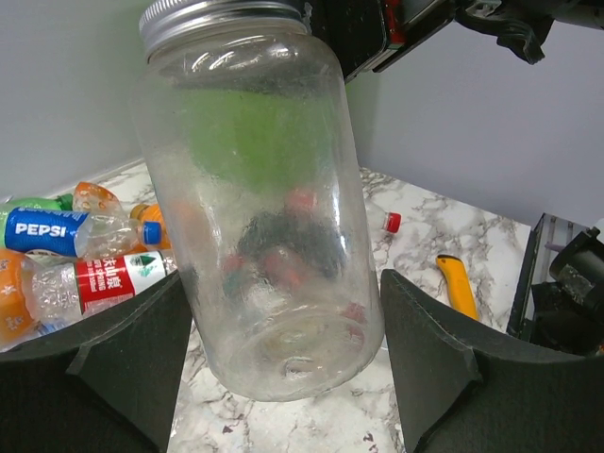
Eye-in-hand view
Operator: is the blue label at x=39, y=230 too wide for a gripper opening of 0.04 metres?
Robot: Yes.
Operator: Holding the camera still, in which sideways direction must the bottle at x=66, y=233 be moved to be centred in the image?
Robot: Right.
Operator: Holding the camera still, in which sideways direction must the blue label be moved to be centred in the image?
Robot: Right.
